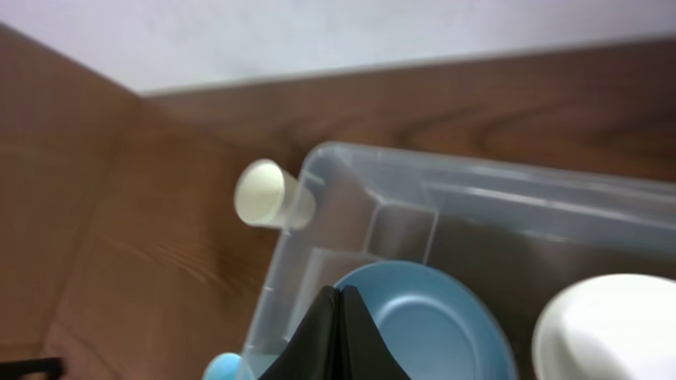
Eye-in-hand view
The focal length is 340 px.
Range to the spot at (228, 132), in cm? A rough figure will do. 60 centimeters
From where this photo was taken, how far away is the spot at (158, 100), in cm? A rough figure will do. 76 centimeters
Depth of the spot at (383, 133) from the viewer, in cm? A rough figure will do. 44 centimeters
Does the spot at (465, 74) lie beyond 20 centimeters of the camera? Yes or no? yes
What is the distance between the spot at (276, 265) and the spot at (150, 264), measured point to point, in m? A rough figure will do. 0.42 meters
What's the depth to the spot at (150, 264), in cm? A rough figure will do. 60 centimeters
